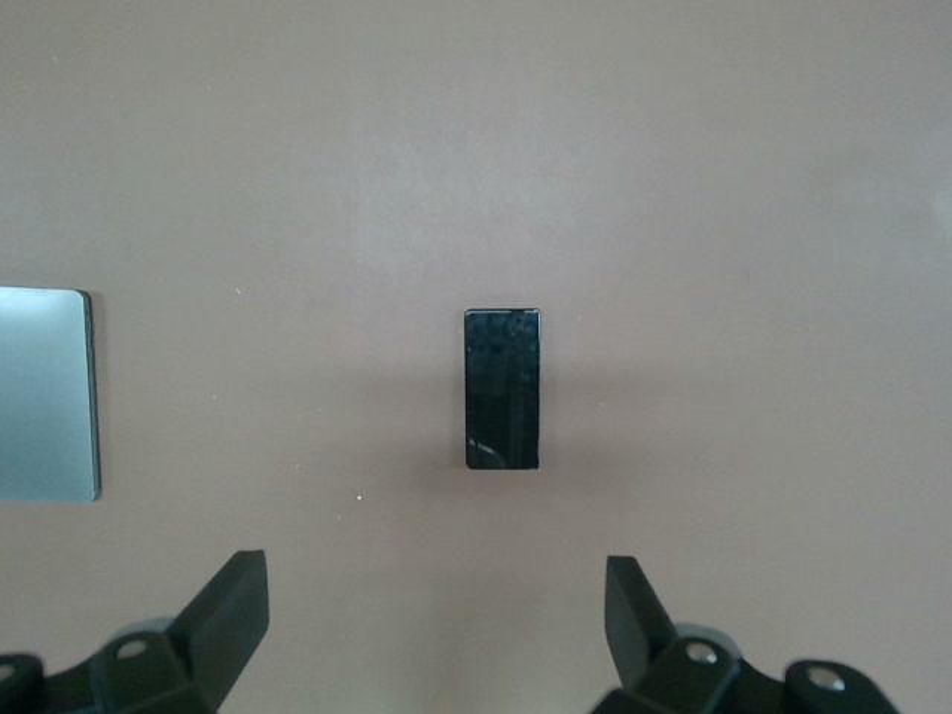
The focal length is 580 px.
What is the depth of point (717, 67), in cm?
52.0
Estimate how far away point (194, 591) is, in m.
0.593
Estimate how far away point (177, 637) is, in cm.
11.1
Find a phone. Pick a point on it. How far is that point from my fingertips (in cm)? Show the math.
Where the fingertips would meet: at (441, 568), depth ~ 16.4 cm
Phone: at (502, 387), depth ~ 55.4 cm
Ahead = object depth - fingertip depth = 55.4 - 16.4 = 39.0 cm
Right of the fingertips ~ 3.2 cm
Down from the fingertips ~ -3.3 cm
Distance = sqrt(ahead**2 + right**2 + down**2) = sqrt(39.0**2 + 3.2**2 + (-3.3)**2) = 39.3 cm
